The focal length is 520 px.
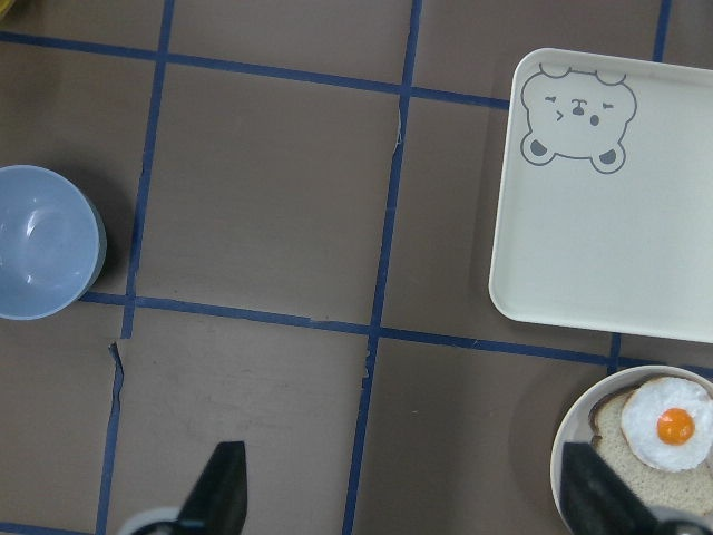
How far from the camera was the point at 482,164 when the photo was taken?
20.02 inches

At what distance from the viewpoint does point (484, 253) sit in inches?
20.04

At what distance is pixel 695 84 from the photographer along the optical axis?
509 millimetres

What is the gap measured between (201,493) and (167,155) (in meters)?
0.44

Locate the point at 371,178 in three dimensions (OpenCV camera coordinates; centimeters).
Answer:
(1.0, -8.6, 50.7)

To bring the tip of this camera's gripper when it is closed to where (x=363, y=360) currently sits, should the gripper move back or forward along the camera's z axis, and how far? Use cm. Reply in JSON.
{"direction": "forward", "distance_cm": 34.7}

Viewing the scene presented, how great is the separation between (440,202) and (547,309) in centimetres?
15.0

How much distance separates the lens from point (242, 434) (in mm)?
505

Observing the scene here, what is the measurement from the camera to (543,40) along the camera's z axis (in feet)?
1.67

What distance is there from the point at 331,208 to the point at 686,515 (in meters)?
0.46

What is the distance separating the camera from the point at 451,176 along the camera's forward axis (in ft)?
1.67

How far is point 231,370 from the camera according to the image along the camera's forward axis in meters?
0.51

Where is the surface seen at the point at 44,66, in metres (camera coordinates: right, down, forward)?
(-0.309, -0.195, 0.500)

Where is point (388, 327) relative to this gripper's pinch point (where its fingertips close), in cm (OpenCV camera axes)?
(1.5, 0.1, 34.7)

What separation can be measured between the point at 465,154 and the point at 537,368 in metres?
0.22

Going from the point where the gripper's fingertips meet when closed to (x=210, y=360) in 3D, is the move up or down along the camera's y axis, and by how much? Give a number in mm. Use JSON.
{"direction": "down", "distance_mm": 33}

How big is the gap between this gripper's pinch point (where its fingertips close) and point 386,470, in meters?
0.38

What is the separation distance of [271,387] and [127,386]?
14.0 cm

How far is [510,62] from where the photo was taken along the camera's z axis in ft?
1.67

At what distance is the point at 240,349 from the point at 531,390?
29.1 centimetres

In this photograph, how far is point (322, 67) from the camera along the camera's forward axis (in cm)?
50.5

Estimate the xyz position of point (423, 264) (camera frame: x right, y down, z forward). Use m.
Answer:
(0.062, -0.002, 0.508)
